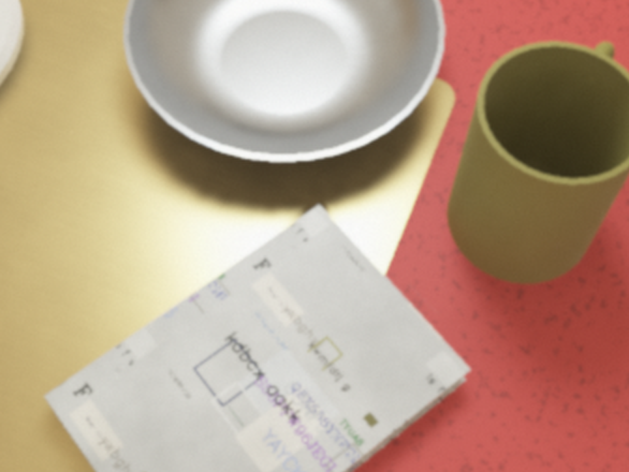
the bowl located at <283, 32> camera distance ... 659 millimetres
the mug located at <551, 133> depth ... 592 millimetres
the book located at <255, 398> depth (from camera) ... 535 millimetres
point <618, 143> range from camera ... 546 millimetres
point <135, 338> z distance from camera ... 548 millimetres
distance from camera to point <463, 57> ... 659 millimetres
